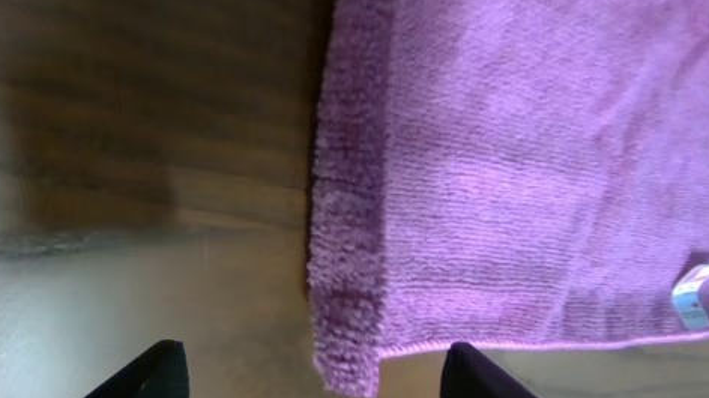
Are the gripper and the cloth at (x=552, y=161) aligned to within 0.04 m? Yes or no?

No

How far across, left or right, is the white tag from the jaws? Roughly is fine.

0.19 m to the right

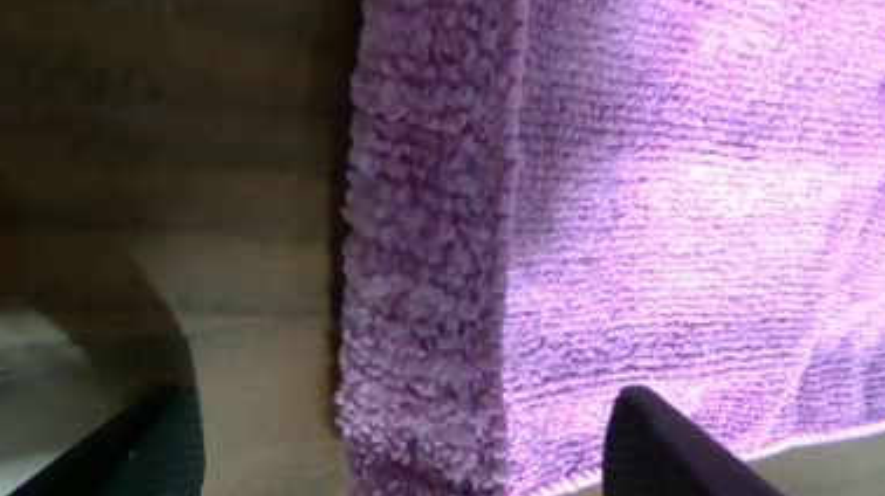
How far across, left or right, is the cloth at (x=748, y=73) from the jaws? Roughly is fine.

0.06 m to the right

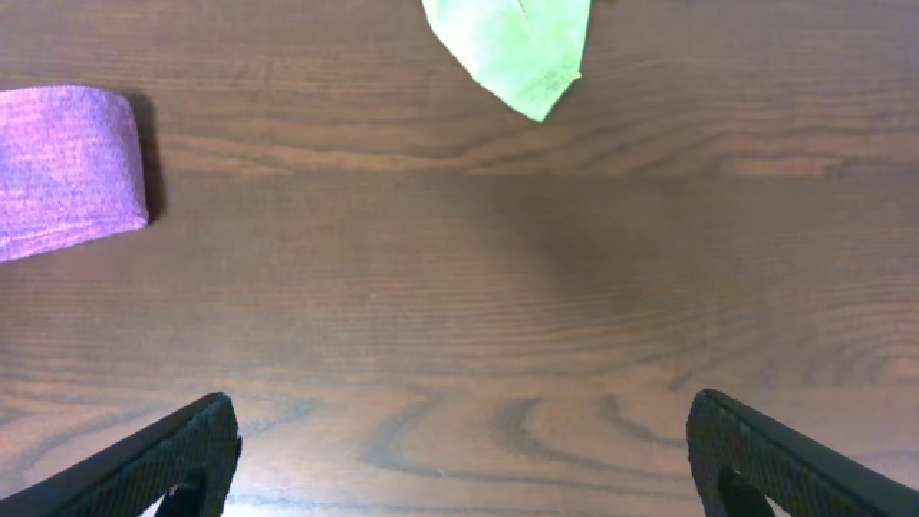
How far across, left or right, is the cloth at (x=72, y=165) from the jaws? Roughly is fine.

0.27 m to the left

